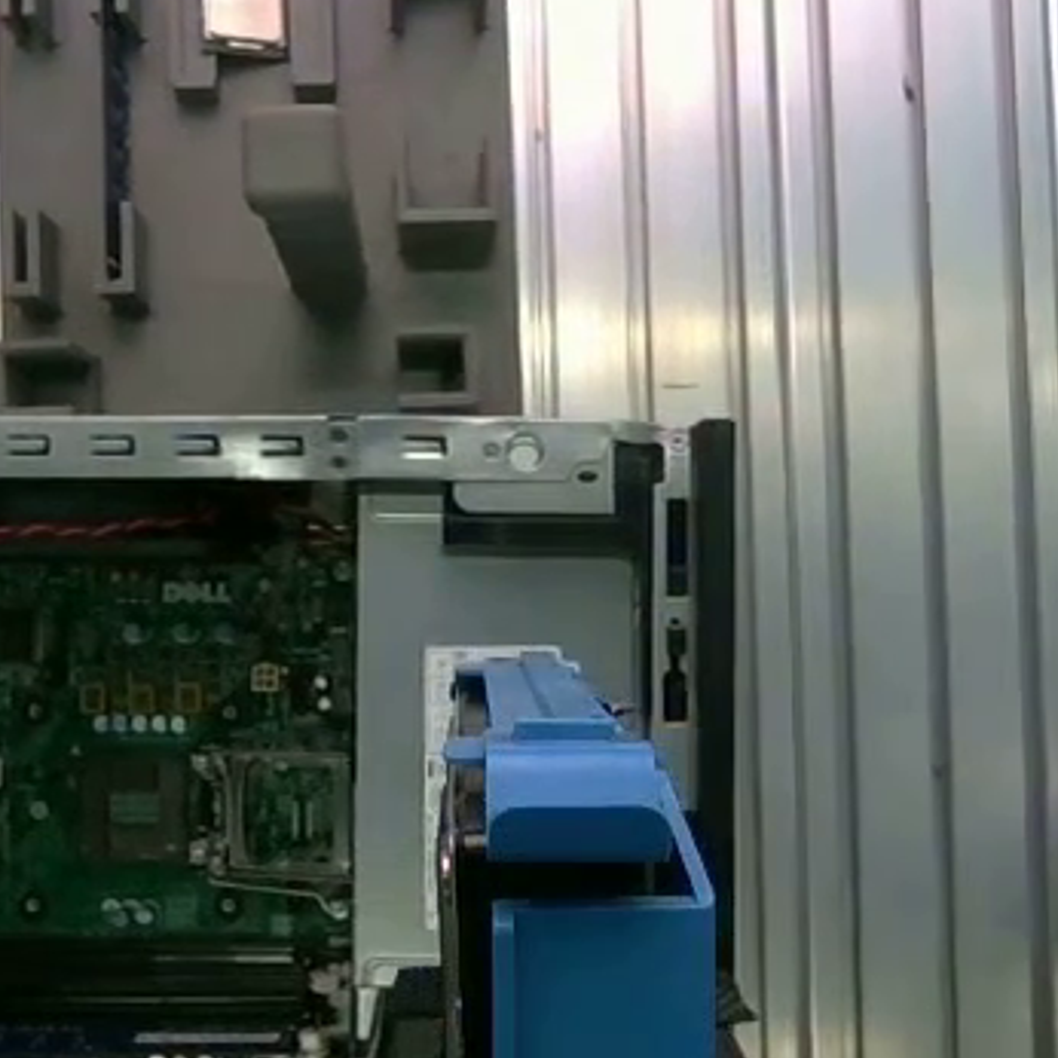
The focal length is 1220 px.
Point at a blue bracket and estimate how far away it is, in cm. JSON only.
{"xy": [600, 980], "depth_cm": 11.4}
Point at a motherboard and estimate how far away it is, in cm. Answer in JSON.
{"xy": [38, 805], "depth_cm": 46.4}
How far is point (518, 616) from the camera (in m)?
0.336
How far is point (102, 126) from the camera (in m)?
0.488
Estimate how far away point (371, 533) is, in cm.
33.5
